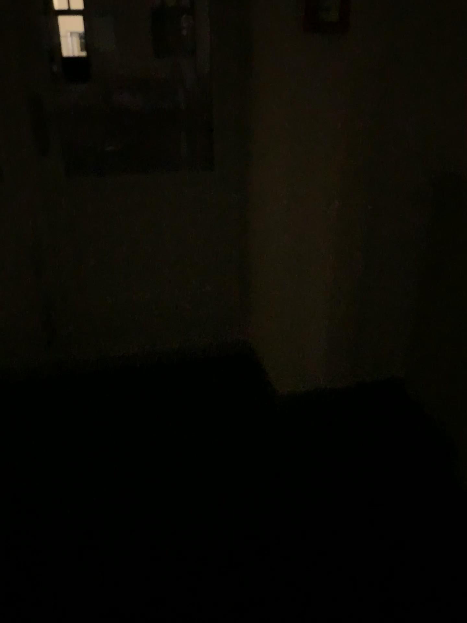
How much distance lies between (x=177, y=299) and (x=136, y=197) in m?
0.52

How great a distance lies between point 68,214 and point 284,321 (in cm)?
101

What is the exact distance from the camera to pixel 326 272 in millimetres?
2029

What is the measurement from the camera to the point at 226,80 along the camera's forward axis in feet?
7.06

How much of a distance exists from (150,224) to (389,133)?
1.05m

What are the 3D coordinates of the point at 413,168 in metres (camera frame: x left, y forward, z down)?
(-0.67, 1.94, -0.51)

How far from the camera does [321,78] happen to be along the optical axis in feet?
5.67

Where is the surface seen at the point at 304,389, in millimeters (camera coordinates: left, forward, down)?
(-312, 2291, 369)

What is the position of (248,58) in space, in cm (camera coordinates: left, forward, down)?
(-6, 208, -98)

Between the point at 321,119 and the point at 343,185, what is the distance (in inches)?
9.3

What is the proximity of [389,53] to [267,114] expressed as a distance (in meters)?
0.44

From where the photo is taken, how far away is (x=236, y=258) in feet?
8.14

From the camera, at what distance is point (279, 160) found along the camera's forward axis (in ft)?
6.29

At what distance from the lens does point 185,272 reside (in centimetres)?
244

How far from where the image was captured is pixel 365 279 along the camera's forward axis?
6.96 feet

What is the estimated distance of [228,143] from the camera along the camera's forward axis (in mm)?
2271

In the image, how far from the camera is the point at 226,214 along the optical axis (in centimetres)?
238
